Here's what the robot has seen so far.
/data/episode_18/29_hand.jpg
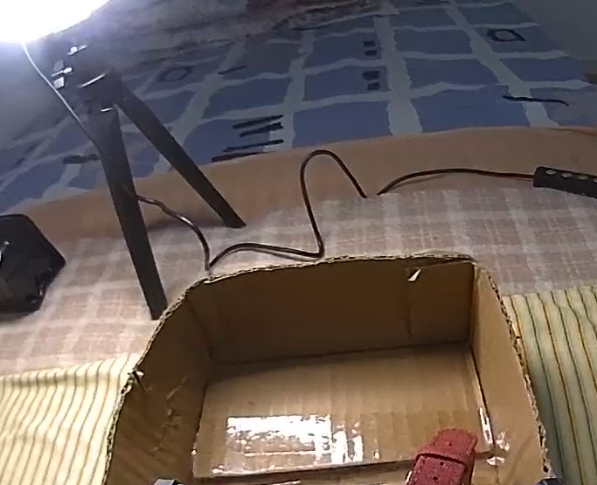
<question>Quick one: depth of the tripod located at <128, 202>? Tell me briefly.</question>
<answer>37.6 centimetres from the camera.</answer>
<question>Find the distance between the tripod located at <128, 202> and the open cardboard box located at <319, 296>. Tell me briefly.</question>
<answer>Estimated: 17.0 centimetres.</answer>
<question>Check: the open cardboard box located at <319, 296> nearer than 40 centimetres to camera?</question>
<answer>yep</answer>
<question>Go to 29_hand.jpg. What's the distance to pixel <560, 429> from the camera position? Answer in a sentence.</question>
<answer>It's roughly 23.4 centimetres from the lens.</answer>
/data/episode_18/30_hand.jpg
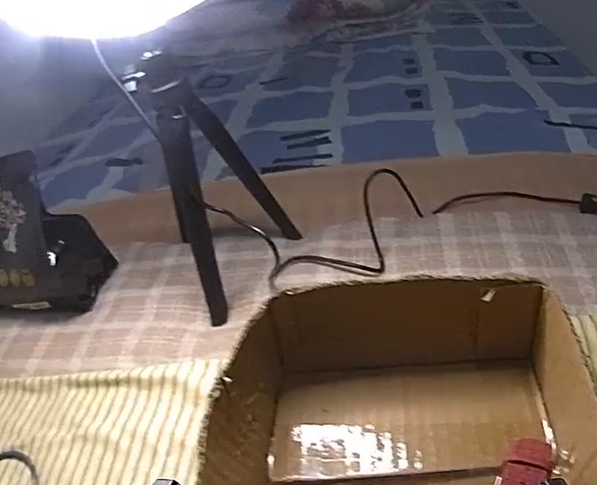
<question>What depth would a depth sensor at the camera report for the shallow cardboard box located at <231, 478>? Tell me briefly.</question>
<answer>About 23.7 centimetres.</answer>
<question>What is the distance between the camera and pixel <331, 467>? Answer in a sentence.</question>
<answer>I'd estimate 26.6 centimetres.</answer>
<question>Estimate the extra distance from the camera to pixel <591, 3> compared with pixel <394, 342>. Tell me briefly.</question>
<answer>By about 102.5 centimetres.</answer>
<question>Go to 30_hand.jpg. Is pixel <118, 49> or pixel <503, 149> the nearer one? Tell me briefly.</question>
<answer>Should be pixel <118, 49>.</answer>
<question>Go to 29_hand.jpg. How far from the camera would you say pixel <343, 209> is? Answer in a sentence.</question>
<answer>Pixel <343, 209> sits about 43.8 centimetres away.</answer>
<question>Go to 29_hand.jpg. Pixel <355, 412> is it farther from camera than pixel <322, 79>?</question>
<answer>nope</answer>
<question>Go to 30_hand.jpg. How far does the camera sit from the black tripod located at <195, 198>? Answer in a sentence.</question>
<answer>I'd estimate 38.7 centimetres.</answer>
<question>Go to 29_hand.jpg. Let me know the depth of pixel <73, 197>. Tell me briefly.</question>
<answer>About 58.4 centimetres.</answer>
